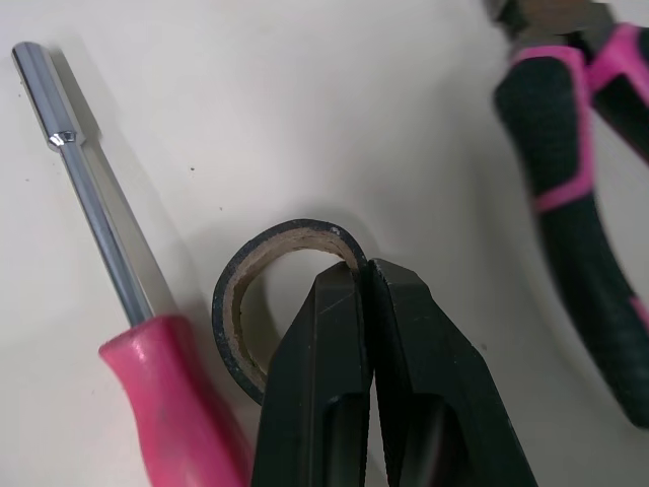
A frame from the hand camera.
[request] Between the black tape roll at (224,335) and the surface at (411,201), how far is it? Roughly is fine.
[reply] Measured in 3D, the distance from the surface at (411,201) to the black tape roll at (224,335) is 60 millimeters.
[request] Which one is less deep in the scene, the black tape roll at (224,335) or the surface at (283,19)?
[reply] Comparing how far the black tape roll at (224,335) and the surface at (283,19) are from the camera, the nearer is the black tape roll at (224,335).
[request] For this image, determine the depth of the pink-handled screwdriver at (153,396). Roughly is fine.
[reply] In this image, the depth of the pink-handled screwdriver at (153,396) is roughly 87 millimeters.
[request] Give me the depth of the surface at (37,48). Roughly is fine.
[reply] The depth at the surface at (37,48) is 115 millimeters.
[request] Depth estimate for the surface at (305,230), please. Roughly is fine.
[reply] From the look of it, the surface at (305,230) is 102 millimeters from the camera.
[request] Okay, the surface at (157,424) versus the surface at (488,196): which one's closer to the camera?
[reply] Checking the surface at (157,424) against the surface at (488,196), the one with less depth is the surface at (157,424).
